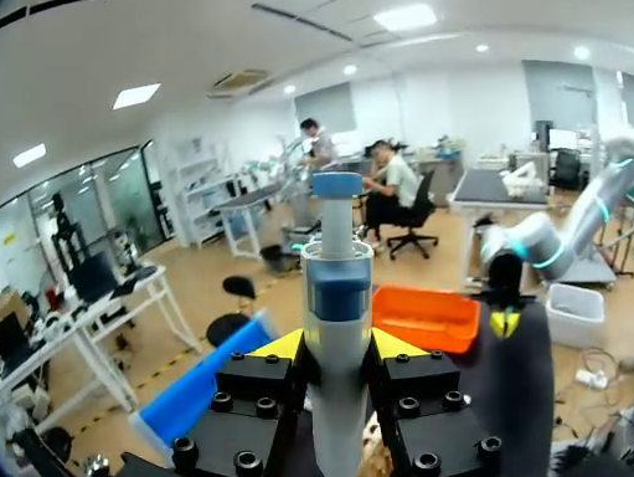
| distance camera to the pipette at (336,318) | 0.09m. |
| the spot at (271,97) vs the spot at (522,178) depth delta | 3.48m. |
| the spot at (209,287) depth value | 2.89m. |
